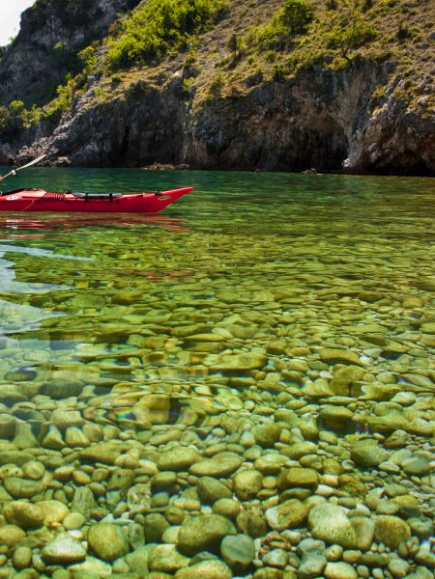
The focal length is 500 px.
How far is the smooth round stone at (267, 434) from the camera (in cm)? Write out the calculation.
Opposite edges: (253, 433), (281, 433)
True span ≈ 18.6 cm
Span in pixels = 281 - 253 = 28 px
Distance = focal length × true span / span in pixels = 500 × 18.6 / 28 = 332.1 cm
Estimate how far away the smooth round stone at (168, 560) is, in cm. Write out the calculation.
Opposite edges: (148, 559), (189, 559)
True span ≈ 19.8 cm
Span in pixels = 189 - 148 = 41 px
Distance = focal length × true span / span in pixels = 500 × 19.8 / 41 = 241.5 cm
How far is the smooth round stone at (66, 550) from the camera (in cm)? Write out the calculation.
Opposite edges: (41, 551), (86, 551)
True span ≈ 22.1 cm
Span in pixels = 86 - 41 = 45 px
Distance = focal length × true span / span in pixels = 500 × 22.1 / 45 = 245.6 cm
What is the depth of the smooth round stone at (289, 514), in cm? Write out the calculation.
Opposite edges: (266, 520), (309, 507)
True span ≈ 23.8 cm
Span in pixels = √((309 - 266)² + (520 - 507)²) = 45 px
Distance = focal length × true span / span in pixels = 500 × 23.8 / 45 = 264.4 cm
